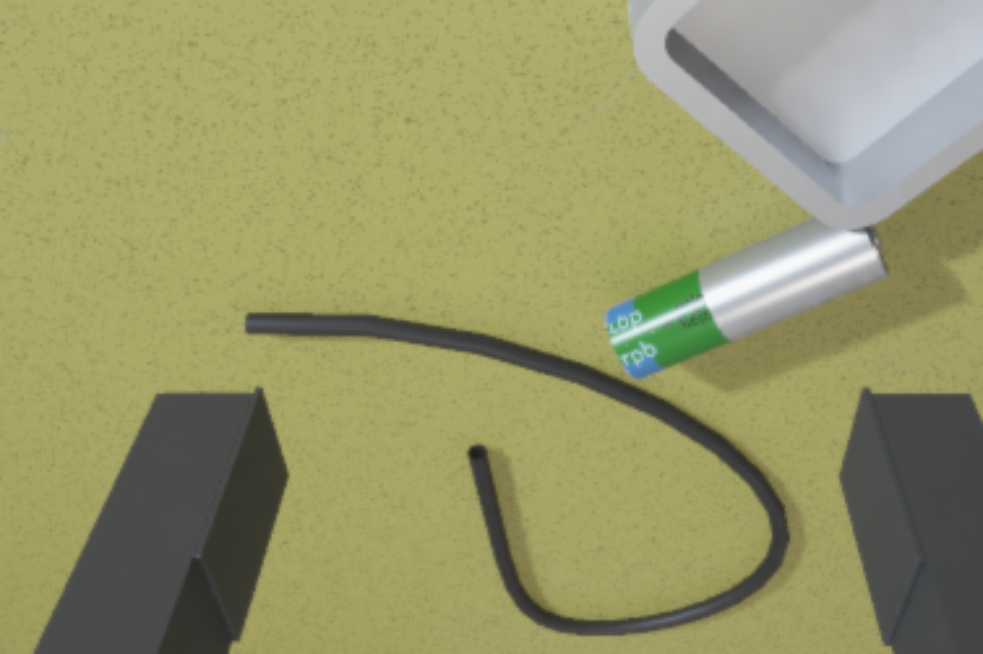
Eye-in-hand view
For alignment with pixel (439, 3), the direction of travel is left.
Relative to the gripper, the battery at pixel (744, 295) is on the right.
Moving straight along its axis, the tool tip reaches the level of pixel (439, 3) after 10 cm.
